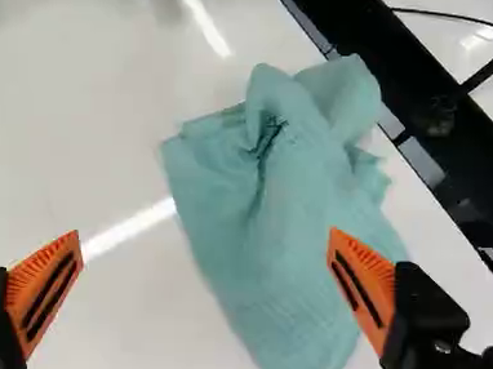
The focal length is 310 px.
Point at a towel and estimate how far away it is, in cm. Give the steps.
Location: (271, 170)
Edges: (191, 247), (382, 215)
Span in pixels = sqrt((382 - 191)**2 + (247 - 215)**2) = 194 px
Actual span ~ 15.5 cm
Distance = focal length * actual span / span in pixels = 310 * 15.5 / 194 = 24.8 cm
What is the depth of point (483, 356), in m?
0.104
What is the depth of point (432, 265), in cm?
26.0
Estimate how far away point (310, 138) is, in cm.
22.0
